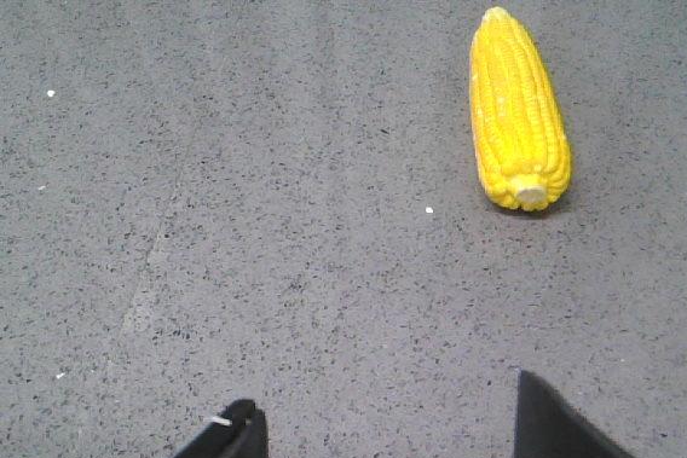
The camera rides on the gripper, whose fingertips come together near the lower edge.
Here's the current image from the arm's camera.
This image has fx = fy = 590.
Which direction and how far sideways to align the fingertips with the small white fleck? Tell me briefly.
Something like 2.3 centimetres to the right.
From where this photo was taken, how far away is the small white fleck? Answer in a sentence.
It's roughly 35.4 centimetres from the lens.
To get my fingers lined up with the corn, which way and how far do I move sideways? Tell me briefly.
Estimate: 7.2 centimetres to the right.
How far off is the corn from whoever took this picture? Tell me briefly.
Approximately 33.9 centimetres.
in my own camera frame should I move up or down so I'm pointing straight at the corn
Answer in a sentence.
Move the hand up.
